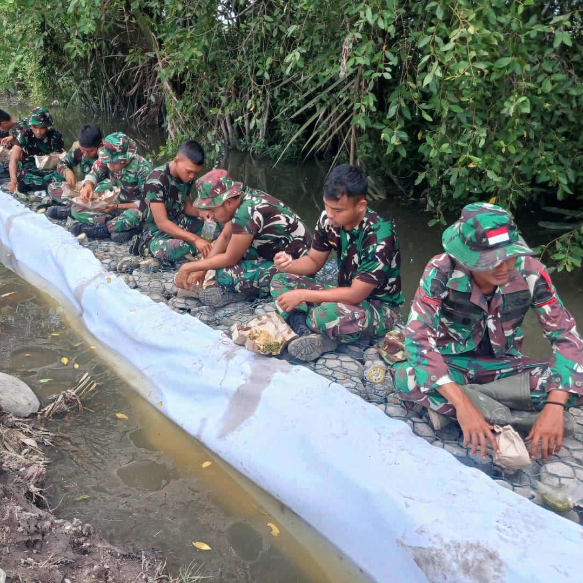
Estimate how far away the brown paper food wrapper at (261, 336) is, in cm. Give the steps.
Edge pixels: (231, 336), (298, 336)
Physical size ≈ 35.5 cm
Apparent size = 298 - 231 = 67 px
Focal length ≈ 600 px
Depth = focal length * physical size / apparent size = 600 * 35.5 / 67 = 317.9 cm
